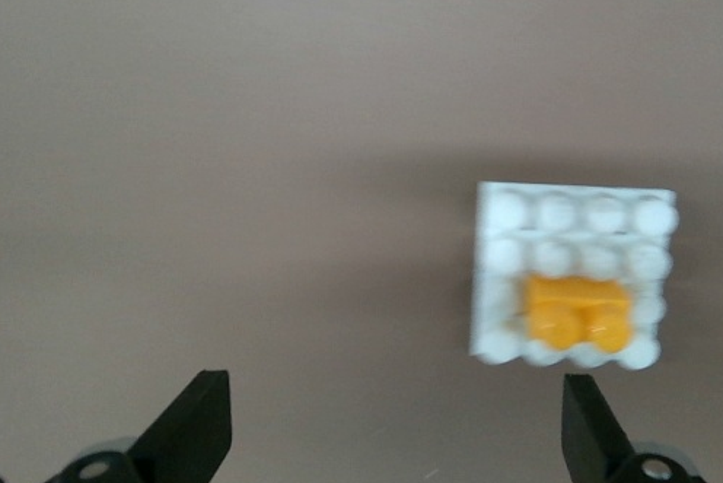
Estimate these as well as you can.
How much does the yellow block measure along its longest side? Approximately 6.2 cm
